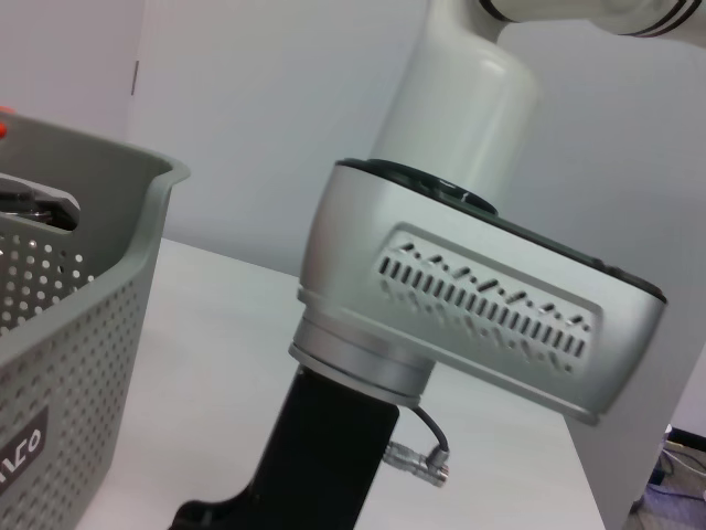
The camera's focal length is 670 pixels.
Looking through the camera, the point at (464,223) is about 23.8 cm away.
The z-distance from the camera to the point at (136,324) is 36.6 cm.
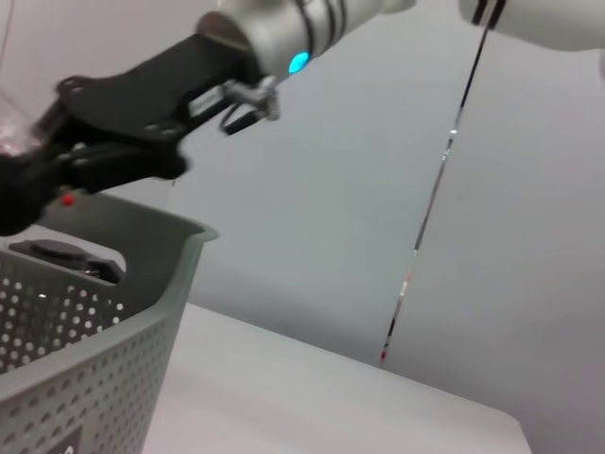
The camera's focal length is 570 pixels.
Looking through the camera, the point at (457,431) is about 68.3 cm away.
The z-distance from the camera to the point at (438,399) is 76.9 cm.
